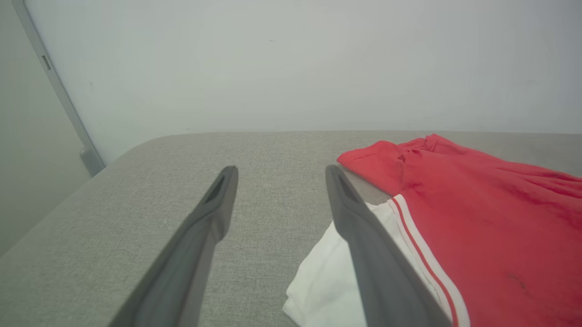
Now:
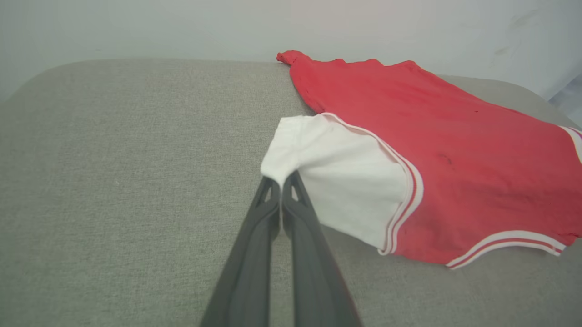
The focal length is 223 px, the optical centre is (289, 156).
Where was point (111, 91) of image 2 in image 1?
[182, 154]
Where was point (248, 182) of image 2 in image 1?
[271, 229]
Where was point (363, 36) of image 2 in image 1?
[408, 103]
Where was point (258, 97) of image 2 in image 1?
[295, 157]
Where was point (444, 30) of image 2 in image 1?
[500, 89]
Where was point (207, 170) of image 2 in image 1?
[237, 216]
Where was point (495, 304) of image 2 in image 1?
out of view
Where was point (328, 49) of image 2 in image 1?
[373, 118]
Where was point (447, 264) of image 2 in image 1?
out of view
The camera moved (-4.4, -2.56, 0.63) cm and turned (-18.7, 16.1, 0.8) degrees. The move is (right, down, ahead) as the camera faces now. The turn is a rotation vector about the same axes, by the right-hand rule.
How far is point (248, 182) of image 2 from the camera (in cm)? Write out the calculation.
In image 1: (271, 229)
Lens distortion: small
With the camera's turn undone = (271, 229) rotated by (18.7, -16.1, -0.8) degrees = (207, 156)
Disparity in x = 207 - 248 = -41 px
Pixels from centre = 207 - 289 = -82 px
Depth = (focal length · move right - pixels from centre · move ahead) / disparity = (223 · (-4.4) - (-82) · 0.63) / (-41) = (-981.2 - (-51.66)) / (-41) = -929.54 / (-41) = 22.7 cm
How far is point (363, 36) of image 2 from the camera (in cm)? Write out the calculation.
In image 1: (408, 103)
Lens distortion: small
With the camera's turn undone = (408, 103) rotated by (18.7, -16.1, -0.8) degrees = (345, 26)
Disparity in x = 345 - 363 = -18 px
Pixels from centre = 345 - 289 = 56 px
Depth = (focal length · move right - pixels from centre · move ahead) / disparity = (223 · (-4.4) - 56 · 0.63) / (-18) = (-981.2 - 35.28) / (-18) = -1016.48 / (-18) = 56.5 cm
